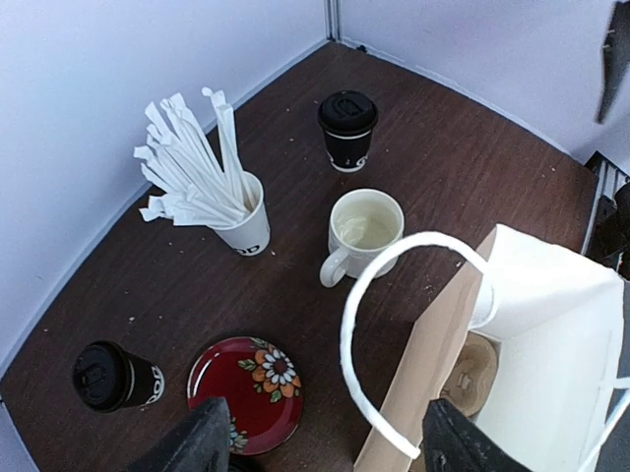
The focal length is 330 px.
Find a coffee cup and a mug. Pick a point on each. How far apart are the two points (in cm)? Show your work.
Coffee cup: pixel (346, 115), depth ≈ 43.3 cm
Mug: pixel (366, 223), depth ≈ 48.2 cm
Difference in the image plane ≈ 15.1 cm
Depth difference = 48.2 - 43.3 = 4.9 cm
Total distance = sqrt(difference in the image plane^2 + depth difference^2) = sqrt(15.1^2 + 4.9^2) = 15.9 cm
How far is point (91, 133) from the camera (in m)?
0.429
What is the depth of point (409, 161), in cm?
54.4
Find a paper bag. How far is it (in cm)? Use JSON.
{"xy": [547, 304], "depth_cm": 23.9}
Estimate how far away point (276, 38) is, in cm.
63.7
